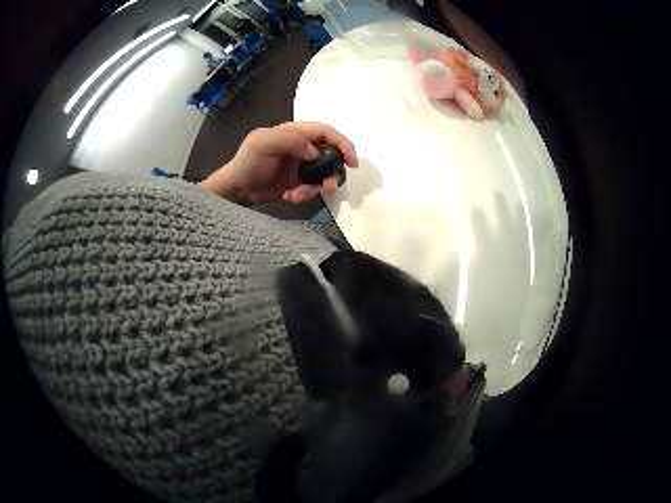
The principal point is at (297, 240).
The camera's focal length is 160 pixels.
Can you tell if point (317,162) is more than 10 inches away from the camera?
No
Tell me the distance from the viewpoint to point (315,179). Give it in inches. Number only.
7.1
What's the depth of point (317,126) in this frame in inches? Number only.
6.7
